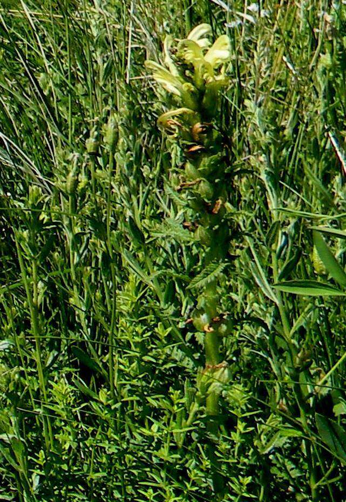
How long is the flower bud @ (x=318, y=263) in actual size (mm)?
18 millimeters end to end.
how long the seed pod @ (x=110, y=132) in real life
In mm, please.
Roughly 23 millimeters at its longest.
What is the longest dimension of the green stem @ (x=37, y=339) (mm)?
Roughly 135 millimeters.
